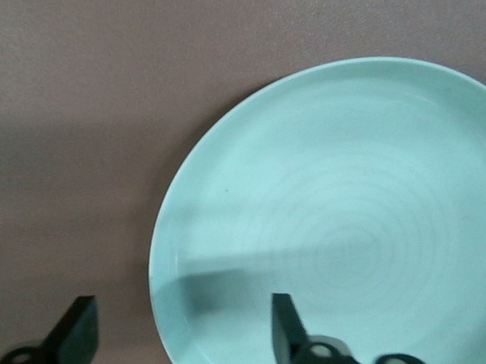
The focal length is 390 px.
<question>Please say distance from gripper finger tip until the plate at x=360, y=188.</question>
<answer>96 millimetres</answer>
